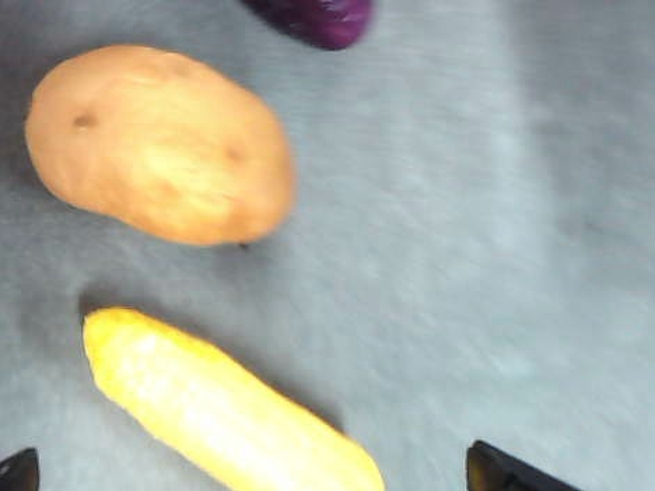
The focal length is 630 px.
Shift the hand to face the potato at [163, 144]: how much over and up or down? Answer in a sentence. The move is 2.9 cm left and 5.8 cm up.
Give me the side offset to the corn at [233, 427], measured from the fingertips. Answer in a sentence. I'd say 0.8 cm left.
Please estimate how far the potato at [163, 144] lies ahead of the gripper tips along its pointing axis. Tell me briefly. 9.5 cm ahead.
